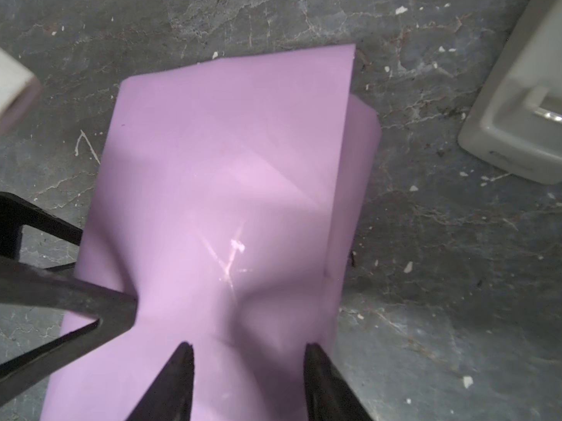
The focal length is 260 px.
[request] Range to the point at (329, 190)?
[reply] About 0.101m
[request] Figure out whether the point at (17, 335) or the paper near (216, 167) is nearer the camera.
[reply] The paper near (216, 167)
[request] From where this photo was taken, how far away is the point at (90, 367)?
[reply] About 0.119m
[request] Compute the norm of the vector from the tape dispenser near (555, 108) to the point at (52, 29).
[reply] About 0.425m
